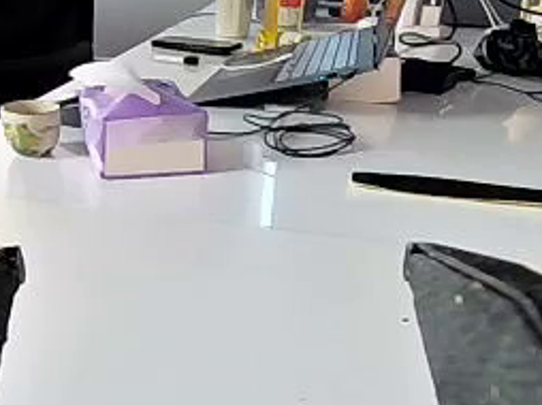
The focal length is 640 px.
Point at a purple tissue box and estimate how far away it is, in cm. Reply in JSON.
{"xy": [135, 137], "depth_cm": 55.1}
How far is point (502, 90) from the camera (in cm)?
93.5
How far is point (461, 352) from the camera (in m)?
0.08
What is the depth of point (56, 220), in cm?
47.8
